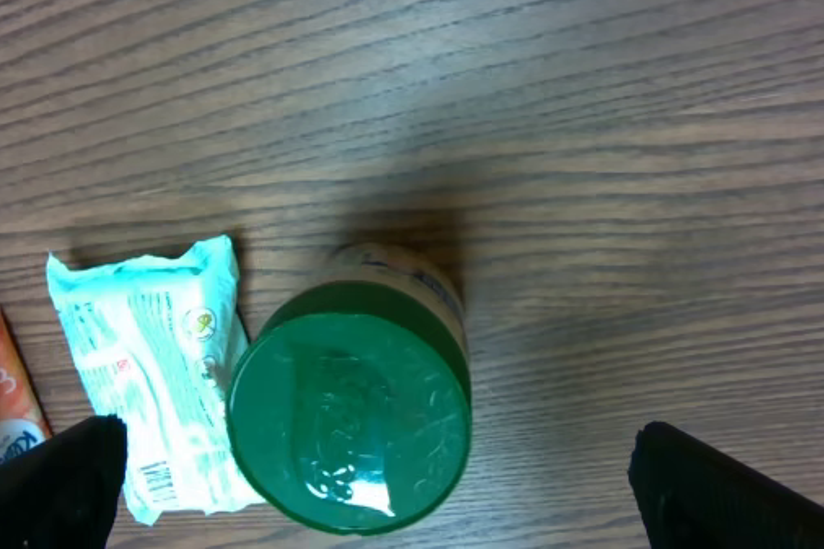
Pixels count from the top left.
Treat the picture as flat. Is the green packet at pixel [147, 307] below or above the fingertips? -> In the picture, the green packet at pixel [147, 307] is above the fingertips.
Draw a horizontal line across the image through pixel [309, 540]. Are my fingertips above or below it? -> In the image, the fingertips are above pixel [309, 540].
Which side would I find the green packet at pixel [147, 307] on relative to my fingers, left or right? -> I'm going with left.
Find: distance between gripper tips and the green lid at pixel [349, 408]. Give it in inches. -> The gap is 1.5 in.
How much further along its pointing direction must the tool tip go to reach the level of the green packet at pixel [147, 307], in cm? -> Something like 9.8 cm.
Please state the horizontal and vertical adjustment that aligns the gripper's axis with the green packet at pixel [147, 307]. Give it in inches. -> Shift 3.5 in to the left and 1.1 in down.
